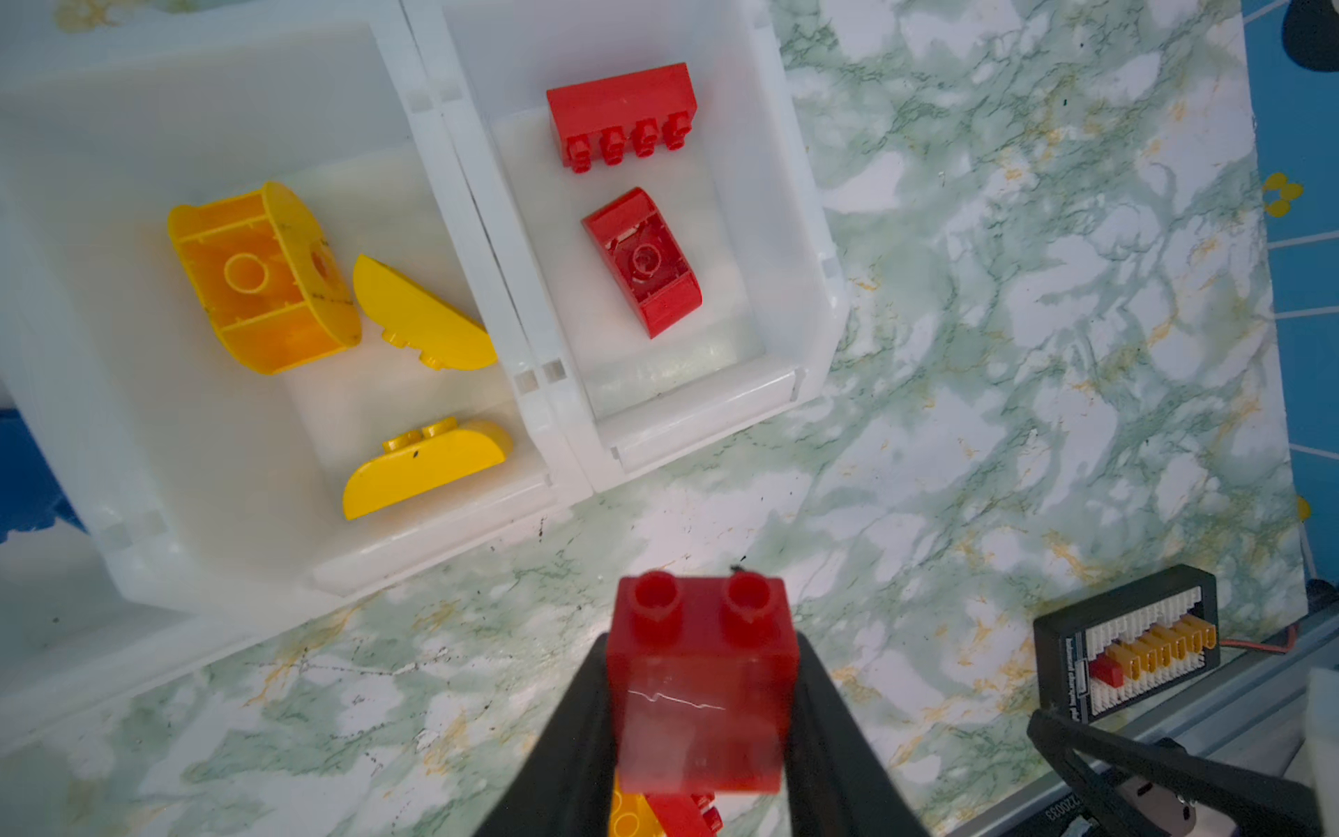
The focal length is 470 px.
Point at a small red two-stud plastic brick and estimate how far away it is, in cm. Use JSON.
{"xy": [704, 646], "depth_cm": 7.7}
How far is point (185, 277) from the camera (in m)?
0.171
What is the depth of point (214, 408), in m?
0.165
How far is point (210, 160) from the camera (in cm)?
17.7
